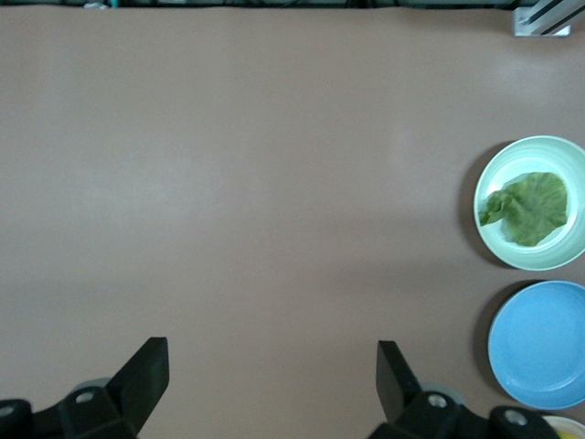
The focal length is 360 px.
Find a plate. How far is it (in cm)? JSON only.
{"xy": [537, 333], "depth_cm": 54.1}
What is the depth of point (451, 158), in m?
0.54
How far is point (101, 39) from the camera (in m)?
0.51
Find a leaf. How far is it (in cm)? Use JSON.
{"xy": [531, 205], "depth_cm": 53.0}
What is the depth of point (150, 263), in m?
0.53
